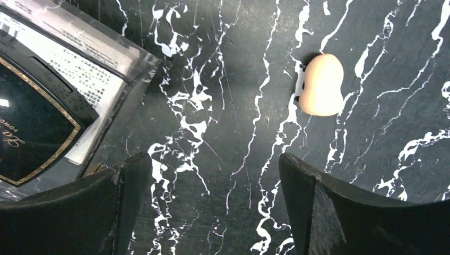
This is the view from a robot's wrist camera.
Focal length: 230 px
(1) side-to-side offset of the tan sponge at (319, 85) from fingertips
Solution: Measured left/right from the fingertips, the tan sponge at (319, 85) sits 3.6 inches to the right.
(2) How far does the hand need to go straight ahead to be even with the tan sponge at (319, 85)?
Solution: In the gripper's forward direction, the gap from the tips to the tan sponge at (319, 85) measures 2.9 inches.
